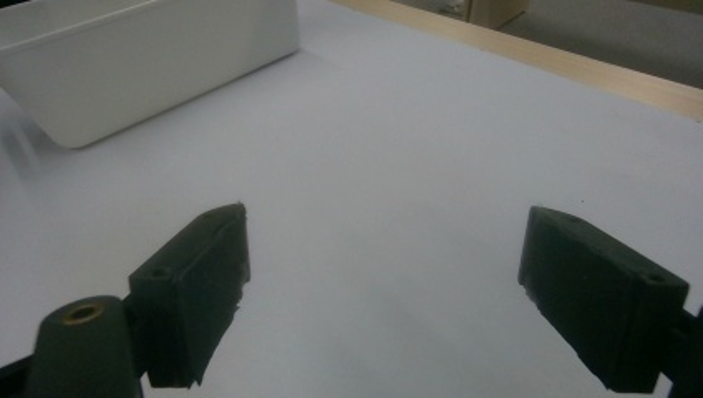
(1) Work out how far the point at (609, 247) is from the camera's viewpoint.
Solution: Approximately 71 millimeters
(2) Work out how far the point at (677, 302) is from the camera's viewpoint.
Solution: Approximately 61 millimeters
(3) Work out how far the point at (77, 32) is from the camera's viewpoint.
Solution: Approximately 271 millimeters
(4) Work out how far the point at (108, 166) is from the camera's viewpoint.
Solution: Approximately 303 millimeters
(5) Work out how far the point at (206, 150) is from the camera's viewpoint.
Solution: Approximately 310 millimeters
